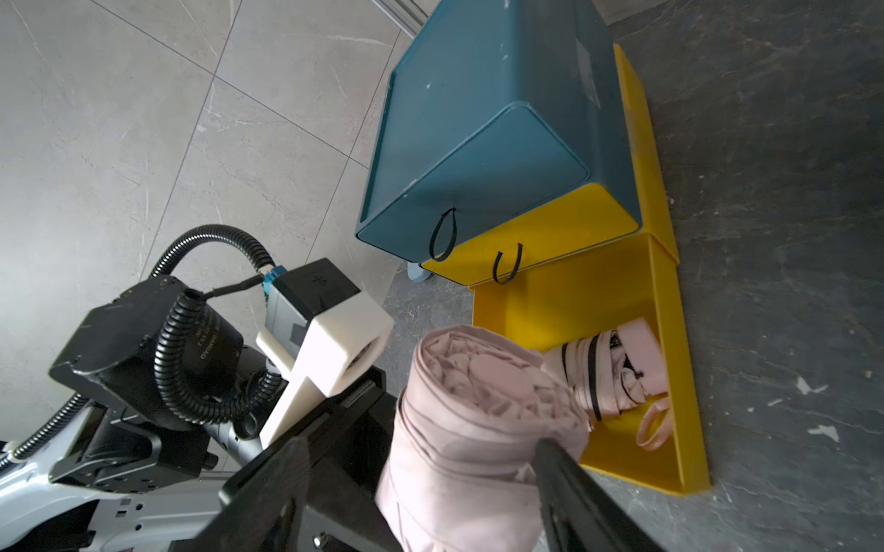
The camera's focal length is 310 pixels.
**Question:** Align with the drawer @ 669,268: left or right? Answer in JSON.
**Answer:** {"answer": "right"}

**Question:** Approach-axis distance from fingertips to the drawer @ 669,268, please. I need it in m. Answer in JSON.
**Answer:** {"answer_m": 0.167}

